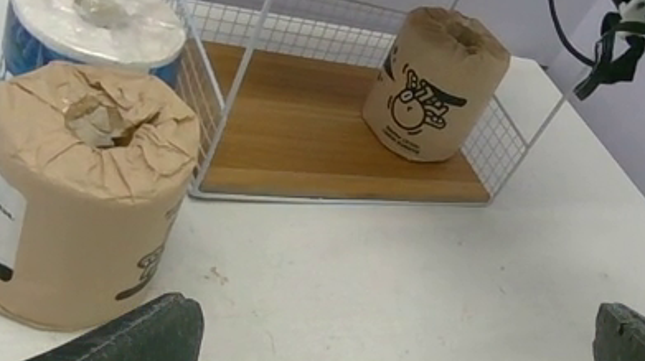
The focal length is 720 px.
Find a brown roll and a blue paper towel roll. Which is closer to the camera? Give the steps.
Brown roll: pixel (444, 71), depth ~ 61.7 cm
Blue paper towel roll: pixel (84, 17), depth ~ 44.9 cm
Depths: 44.9 < 61.7
Closer to the camera: blue paper towel roll
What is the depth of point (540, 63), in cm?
105.0
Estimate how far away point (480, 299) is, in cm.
61.1
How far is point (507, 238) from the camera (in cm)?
69.3
